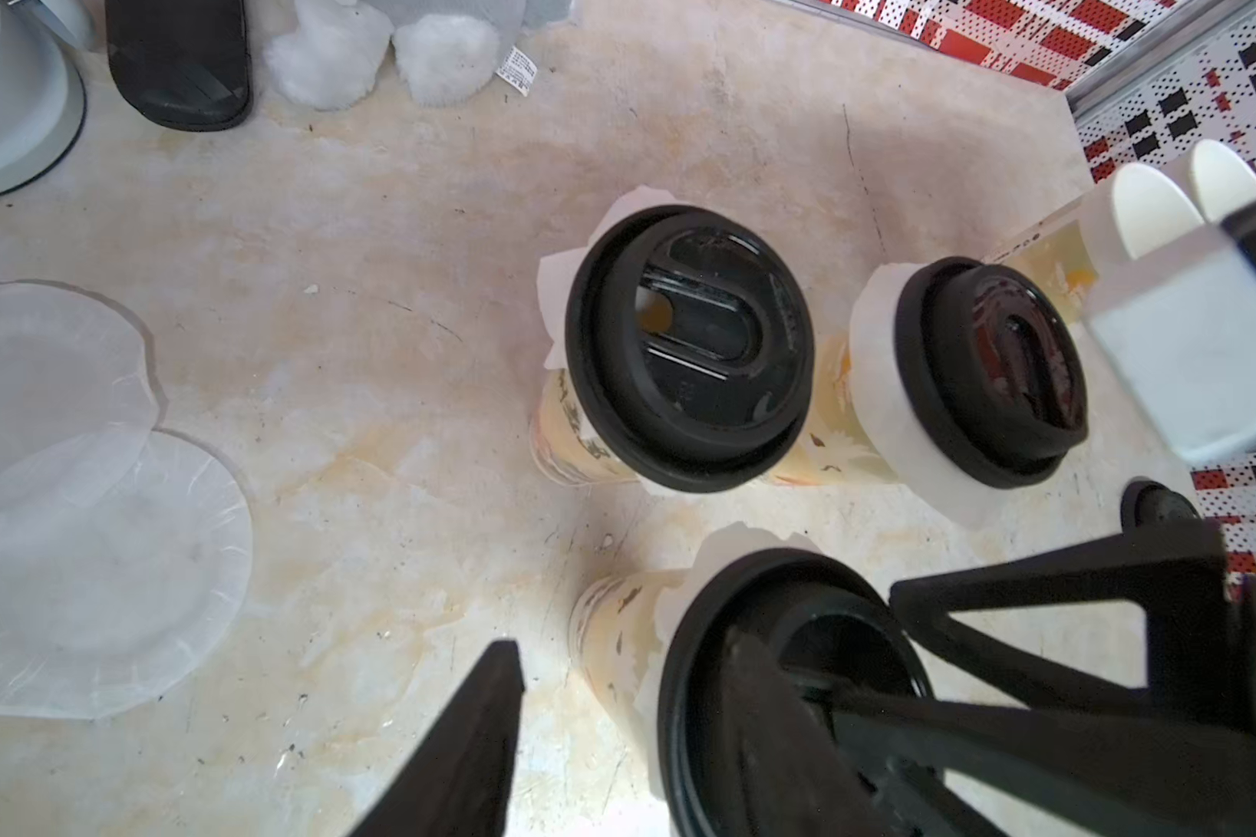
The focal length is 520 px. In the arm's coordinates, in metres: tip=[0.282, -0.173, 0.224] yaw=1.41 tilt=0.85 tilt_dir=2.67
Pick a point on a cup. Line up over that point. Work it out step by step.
Cup: at (1136, 209)
Where the gripper would land: (494, 595)
Gap right in the picture ≈ 0.327 m
Gap up in the picture ≈ 0.192 m
Picture right, in the arm's axes = (cos(yaw), sin(yaw)) = (cos(1.41), sin(1.41)) = (0.160, 0.987)
Picture up, in the arm's axes = (-sin(yaw), cos(yaw)) = (-0.987, 0.160)
Move = gap right × picture right + gap up × picture up = 0.327 × (0.160, 0.987) + 0.192 × (-0.987, 0.160) = (-0.137, 0.353) m
New position = tip + move = (0.282, -0.173) + (-0.137, 0.353) = (0.145, 0.180) m
Length of the move = √((-0.137)² + 0.353²) = 0.379 m
Lined up to begin with (within 0.02 m)? 0.379 ≥ 0.02, so no
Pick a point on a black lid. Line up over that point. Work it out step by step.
Black lid: at (697, 385)
Where the gripper would land: (494, 595)
Gap right in the picture ≈ 0.034 m
Gap up in the picture ≈ 0.062 m
Picture right, in the arm's axes = (cos(yaw), sin(yaw)) = (cos(1.41), sin(1.41)) = (0.160, 0.987)
Picture up, in the arm's axes = (-sin(yaw), cos(yaw)) = (-0.987, 0.160)
Move = gap right × picture right + gap up × picture up = 0.034 × (0.160, 0.987) + 0.062 × (-0.987, 0.160) = (-0.056, 0.043) m
New position = tip + move = (0.282, -0.173) + (-0.056, 0.043) = (0.226, -0.130) m
Length of the move = √((-0.056)² + 0.043²) = 0.071 m
Lined up to begin with (within 0.02 m)? 0.071 ≥ 0.02, so no
